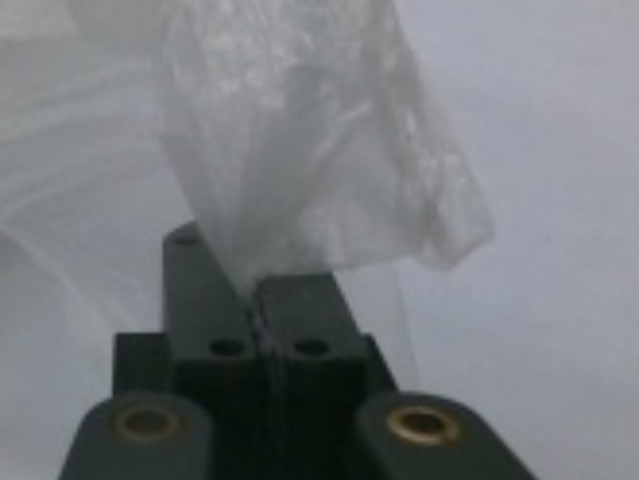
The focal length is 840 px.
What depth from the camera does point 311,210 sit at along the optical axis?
0.10m

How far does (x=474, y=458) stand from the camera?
6.9 cm

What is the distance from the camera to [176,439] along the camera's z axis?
0.07 meters

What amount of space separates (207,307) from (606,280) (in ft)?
0.59

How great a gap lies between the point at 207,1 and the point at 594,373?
166 mm

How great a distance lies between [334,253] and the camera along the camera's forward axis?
0.10m

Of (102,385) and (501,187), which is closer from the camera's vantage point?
(102,385)

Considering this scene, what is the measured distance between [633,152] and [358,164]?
0.704 feet

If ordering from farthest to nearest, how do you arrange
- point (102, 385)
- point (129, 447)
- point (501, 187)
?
point (501, 187), point (102, 385), point (129, 447)

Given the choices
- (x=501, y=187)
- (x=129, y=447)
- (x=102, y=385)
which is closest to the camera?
(x=129, y=447)

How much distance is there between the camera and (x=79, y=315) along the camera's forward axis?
0.24 meters

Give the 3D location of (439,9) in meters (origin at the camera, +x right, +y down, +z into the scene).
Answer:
(0.048, -0.097, 0.368)

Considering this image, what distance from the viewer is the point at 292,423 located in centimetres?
8.0

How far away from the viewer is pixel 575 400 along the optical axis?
0.718 feet

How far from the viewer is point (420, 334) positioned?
0.24 meters

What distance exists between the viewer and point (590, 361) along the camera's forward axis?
228mm

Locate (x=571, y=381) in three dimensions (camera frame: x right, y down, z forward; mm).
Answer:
(60, 35, 224)

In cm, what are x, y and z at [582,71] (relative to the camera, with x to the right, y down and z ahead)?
(9.2, -6.1, 32.6)

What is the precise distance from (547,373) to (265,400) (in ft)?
0.51

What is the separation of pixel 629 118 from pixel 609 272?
75 mm

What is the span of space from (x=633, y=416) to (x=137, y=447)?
0.570ft

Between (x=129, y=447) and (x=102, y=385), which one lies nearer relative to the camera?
(x=129, y=447)
